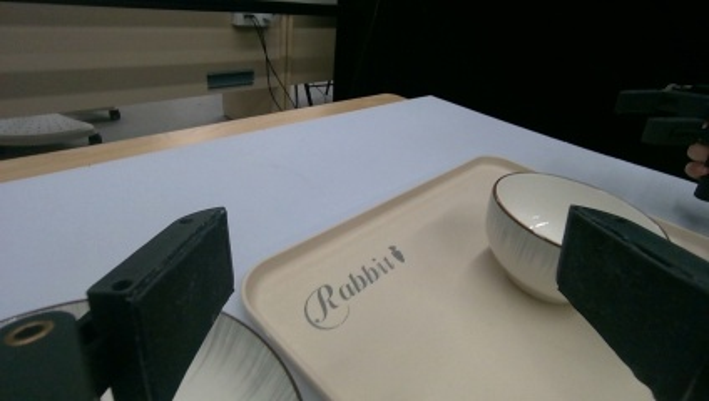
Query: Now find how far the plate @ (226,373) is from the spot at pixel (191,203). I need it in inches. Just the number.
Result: 7.2
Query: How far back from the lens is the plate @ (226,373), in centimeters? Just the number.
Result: 17.8
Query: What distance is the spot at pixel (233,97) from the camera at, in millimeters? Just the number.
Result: 1927
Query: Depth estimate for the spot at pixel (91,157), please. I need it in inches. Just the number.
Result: 15.5
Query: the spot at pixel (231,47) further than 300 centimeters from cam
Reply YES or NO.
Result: NO
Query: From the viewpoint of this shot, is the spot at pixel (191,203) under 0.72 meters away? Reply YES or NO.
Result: YES
